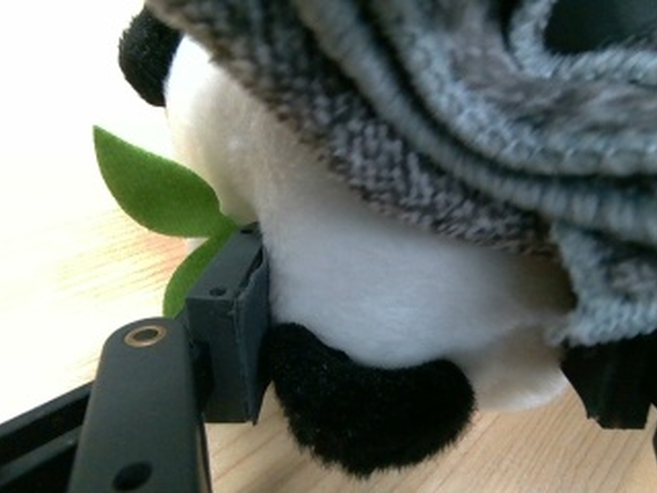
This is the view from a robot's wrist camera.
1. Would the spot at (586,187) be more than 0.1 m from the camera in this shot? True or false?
False.
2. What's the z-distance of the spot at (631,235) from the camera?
0.062 m.
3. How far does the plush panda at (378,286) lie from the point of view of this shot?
0.087 m.
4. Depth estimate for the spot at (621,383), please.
0.073 m.
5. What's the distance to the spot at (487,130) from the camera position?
0.060 m.
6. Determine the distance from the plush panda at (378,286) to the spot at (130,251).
0.092 m.
